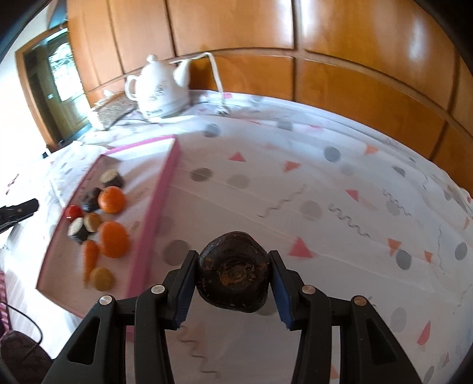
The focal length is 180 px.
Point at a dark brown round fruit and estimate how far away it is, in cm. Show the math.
Pixel: (232, 279)
Endpoints: (197, 265), (269, 275)
Size in pixels = √((269 - 197)² + (275 - 265)²) = 73 px
Physical size ≈ 4.1 cm
Depth = focal length × physical size / size in pixels = 180 × 4.1 / 73 = 10.1 cm
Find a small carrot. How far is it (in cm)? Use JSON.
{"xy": [89, 245], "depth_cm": 16.9}
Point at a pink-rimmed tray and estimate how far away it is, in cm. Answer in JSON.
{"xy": [145, 164], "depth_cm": 28.8}
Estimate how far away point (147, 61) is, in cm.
46.6
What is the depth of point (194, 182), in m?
0.246
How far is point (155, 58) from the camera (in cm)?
33.5
